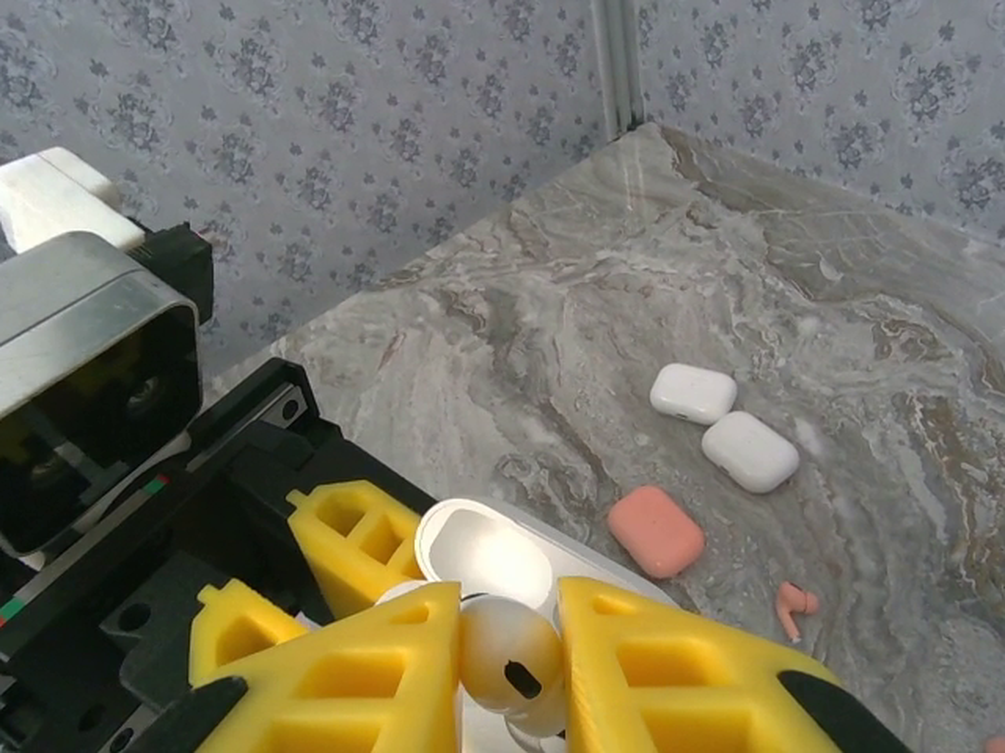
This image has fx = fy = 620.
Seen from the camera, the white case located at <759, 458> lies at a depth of 40.4 cm.
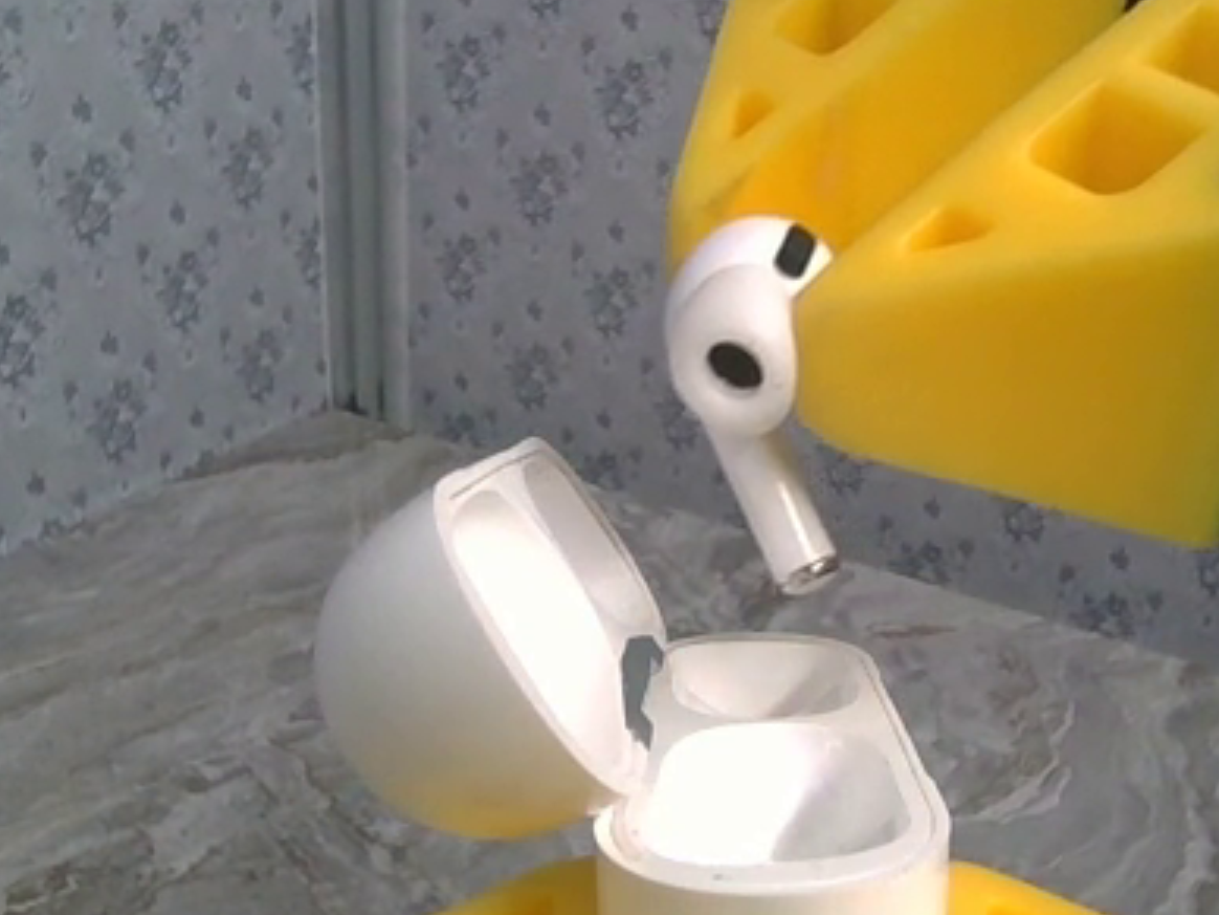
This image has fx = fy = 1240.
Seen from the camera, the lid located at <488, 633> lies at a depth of 6.4 cm.
